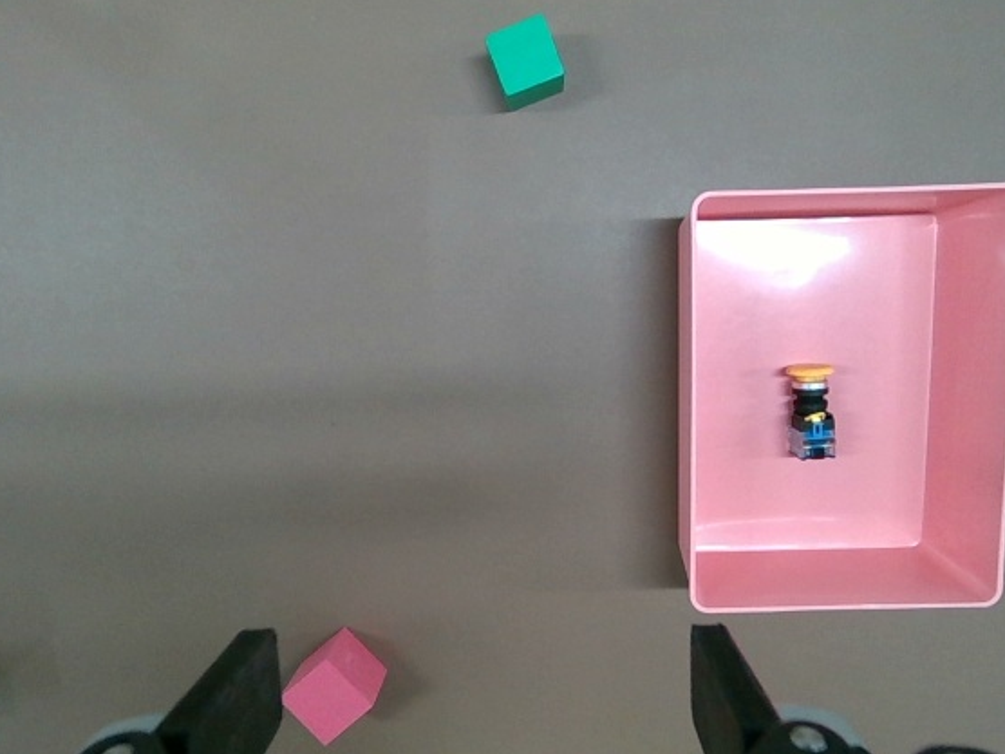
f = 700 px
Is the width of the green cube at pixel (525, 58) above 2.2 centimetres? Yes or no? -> yes
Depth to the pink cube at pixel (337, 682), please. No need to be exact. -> 60 centimetres
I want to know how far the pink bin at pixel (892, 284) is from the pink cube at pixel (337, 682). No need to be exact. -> 59 centimetres
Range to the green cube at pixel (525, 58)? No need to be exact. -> 53 centimetres
